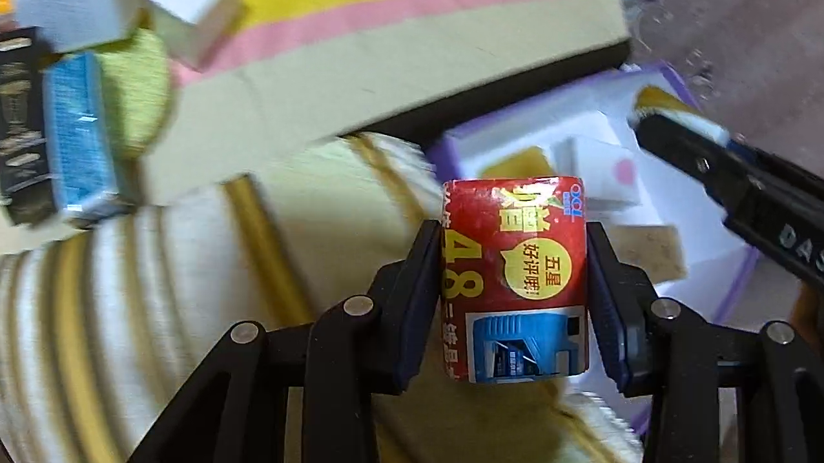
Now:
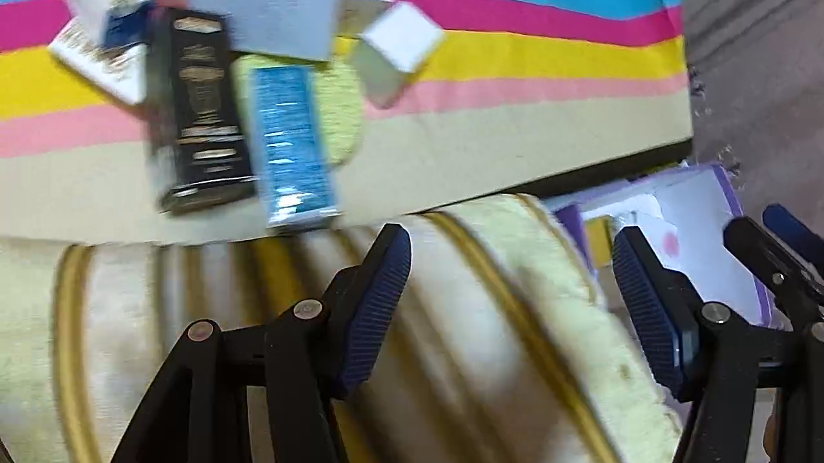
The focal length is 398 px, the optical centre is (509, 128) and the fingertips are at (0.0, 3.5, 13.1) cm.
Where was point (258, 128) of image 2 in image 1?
[53, 125]
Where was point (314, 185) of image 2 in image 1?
[95, 170]
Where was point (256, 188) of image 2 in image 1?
[53, 185]
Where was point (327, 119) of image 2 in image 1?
[128, 97]
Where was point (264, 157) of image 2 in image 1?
[57, 153]
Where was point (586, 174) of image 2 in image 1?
[475, 97]
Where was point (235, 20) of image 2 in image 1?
[48, 26]
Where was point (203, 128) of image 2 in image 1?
[12, 138]
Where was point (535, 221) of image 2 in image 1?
[362, 167]
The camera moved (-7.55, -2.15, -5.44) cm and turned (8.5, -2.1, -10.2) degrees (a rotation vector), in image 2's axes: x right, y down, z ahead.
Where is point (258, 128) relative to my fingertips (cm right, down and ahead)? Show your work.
Match in image 1: (53, 125)
Lens distortion: too large to triangulate
Depth ≈ 13.8 cm
Right of the camera ≈ -10.1 cm
Down from the camera ≈ 0.0 cm
From the fingertips = (right, down, depth) - fingertips = (-10.1, 0.0, 13.8) - (0.0, 3.5, 13.1) = (-10.1, -3.5, 0.7) cm
Between the fingers? no
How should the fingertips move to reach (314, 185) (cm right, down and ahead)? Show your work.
Match in image 1: (95, 170)
Lens distortion: too large to triangulate
Depth ≈ 14.2 cm
Right of the camera ≈ -7.7 cm
Down from the camera ≈ 2.2 cm
From the fingertips = (right, down, depth) - fingertips = (-7.7, 2.2, 14.2) - (0.0, 3.5, 13.1) = (-7.7, -1.3, 1.1) cm
Between the fingers? no
